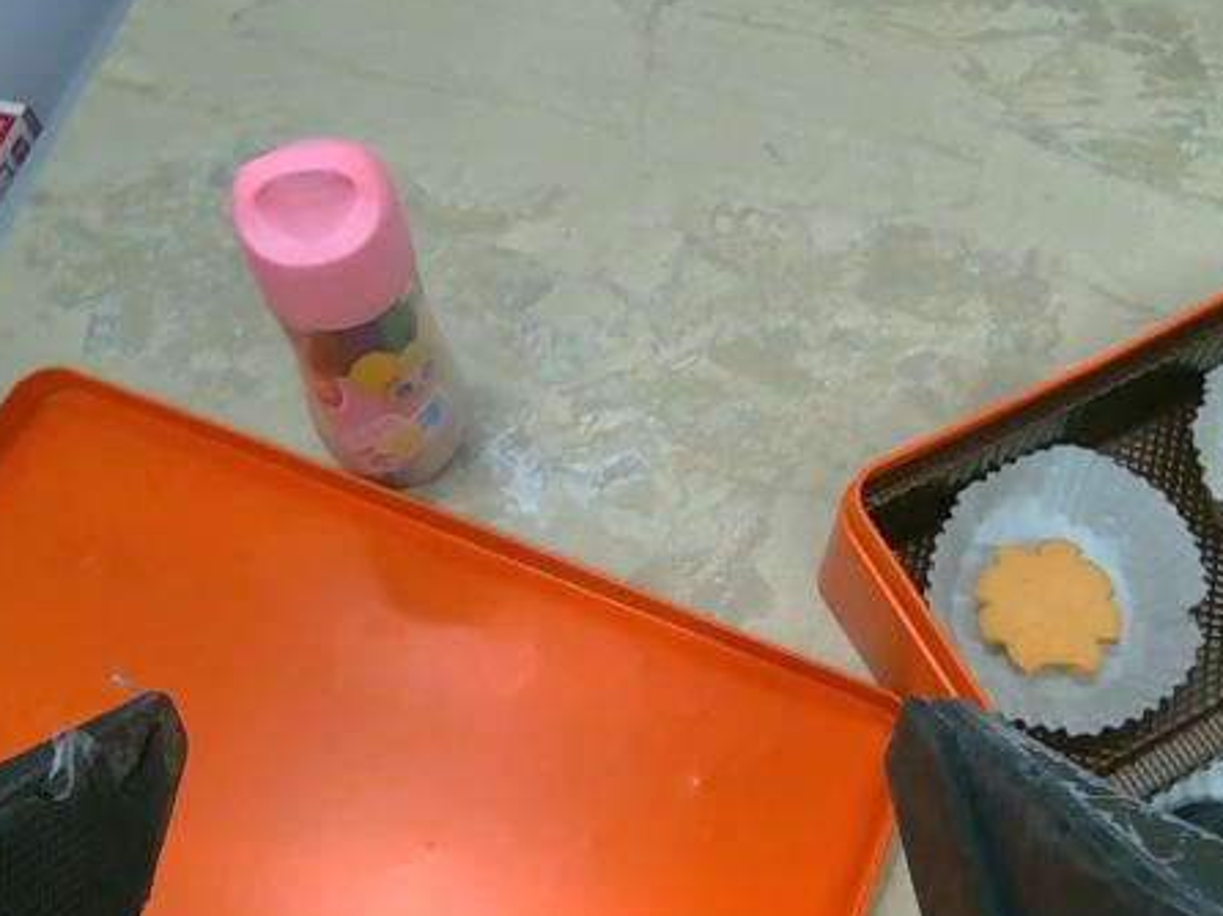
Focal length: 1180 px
Q: can you tell me if the pink-capped bottle is down or up from the orange cookie in the picture?
A: up
Q: Is the pink-capped bottle less broad than 0.02 metres?
A: no
Q: Horizontally, relative to the pink-capped bottle, is the orange cookie left or right in the picture?
A: right
